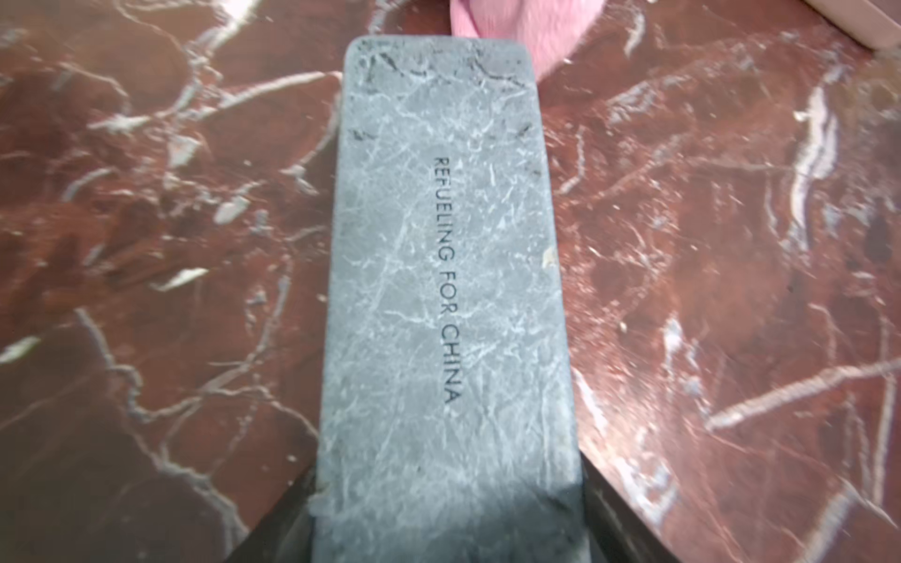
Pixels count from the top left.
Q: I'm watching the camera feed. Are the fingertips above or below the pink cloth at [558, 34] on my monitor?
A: Below
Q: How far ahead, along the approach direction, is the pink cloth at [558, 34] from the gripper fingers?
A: 10.2 cm
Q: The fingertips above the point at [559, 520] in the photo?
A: Yes
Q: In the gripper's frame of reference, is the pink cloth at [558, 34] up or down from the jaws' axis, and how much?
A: Up by 11.5 cm
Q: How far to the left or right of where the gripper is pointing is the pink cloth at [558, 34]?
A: Right by 4.6 cm
